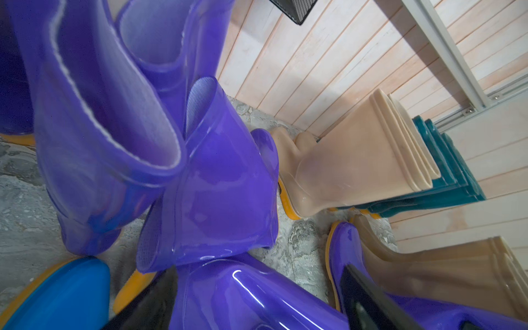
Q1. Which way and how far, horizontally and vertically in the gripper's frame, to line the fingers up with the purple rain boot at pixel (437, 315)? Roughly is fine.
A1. Shift 9 in right and 7 in down.

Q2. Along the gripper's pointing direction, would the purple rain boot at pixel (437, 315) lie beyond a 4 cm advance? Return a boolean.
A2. True

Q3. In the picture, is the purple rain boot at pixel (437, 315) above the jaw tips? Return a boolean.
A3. False.

